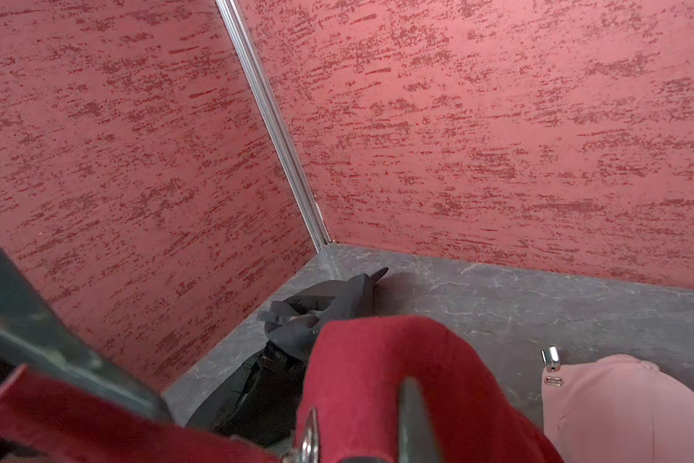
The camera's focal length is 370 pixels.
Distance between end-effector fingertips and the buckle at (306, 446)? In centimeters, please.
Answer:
2.7
